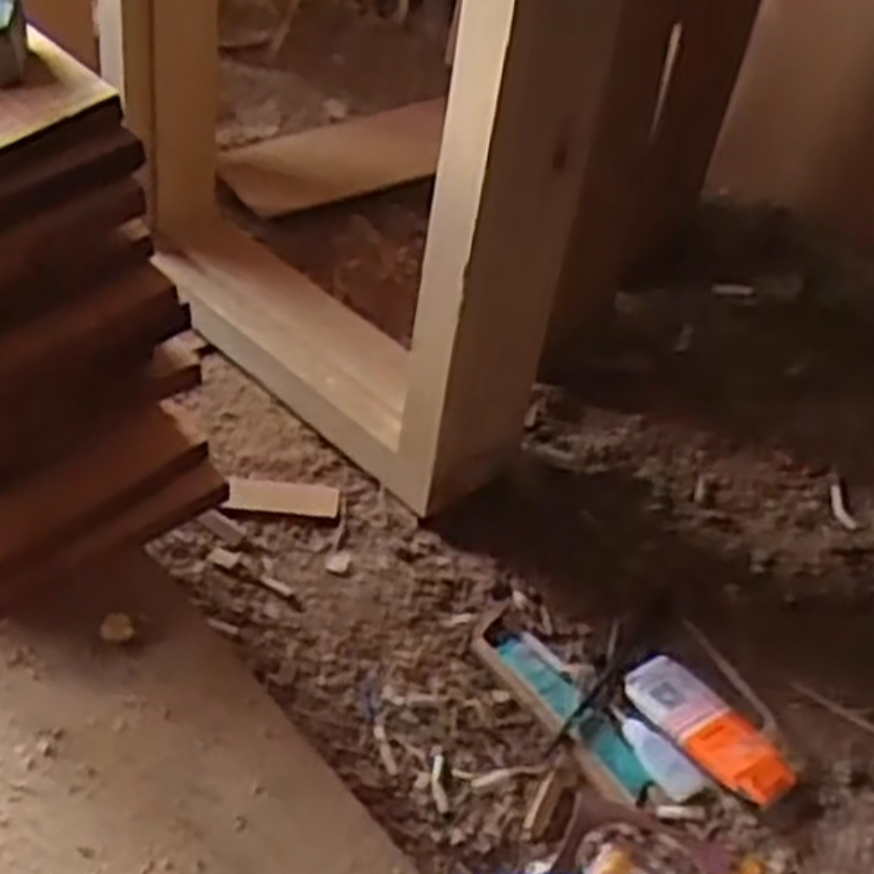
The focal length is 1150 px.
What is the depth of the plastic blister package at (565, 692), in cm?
84.5
